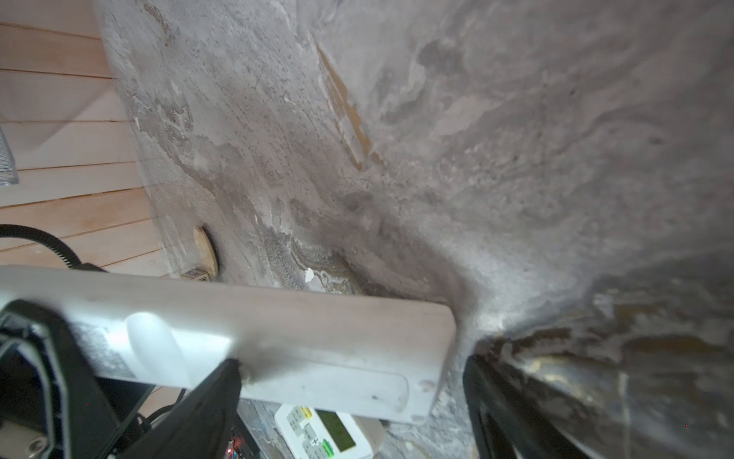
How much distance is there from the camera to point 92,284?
96mm

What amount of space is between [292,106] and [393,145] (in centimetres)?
6.2

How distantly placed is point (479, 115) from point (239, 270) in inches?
9.00

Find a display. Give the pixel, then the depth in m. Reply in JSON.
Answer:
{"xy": [338, 431], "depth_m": 0.153}

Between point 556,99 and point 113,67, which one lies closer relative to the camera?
point 556,99

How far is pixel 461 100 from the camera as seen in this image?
3.02 inches

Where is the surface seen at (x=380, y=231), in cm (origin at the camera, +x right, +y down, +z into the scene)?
(1.3, 0.2, 11.2)

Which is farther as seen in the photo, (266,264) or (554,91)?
(266,264)

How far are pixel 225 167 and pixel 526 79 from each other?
198 millimetres

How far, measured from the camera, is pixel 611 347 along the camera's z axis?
2.67 inches

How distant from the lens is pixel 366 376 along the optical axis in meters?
0.085

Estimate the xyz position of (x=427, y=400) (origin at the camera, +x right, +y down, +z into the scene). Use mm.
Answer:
(26, 55, 86)

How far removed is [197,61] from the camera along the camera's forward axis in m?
0.188

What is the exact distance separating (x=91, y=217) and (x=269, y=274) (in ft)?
1.718

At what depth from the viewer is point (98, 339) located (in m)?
0.096

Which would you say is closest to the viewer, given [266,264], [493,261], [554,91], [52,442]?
[554,91]

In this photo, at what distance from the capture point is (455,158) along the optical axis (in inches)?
3.24

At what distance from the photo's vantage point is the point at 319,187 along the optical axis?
0.131m
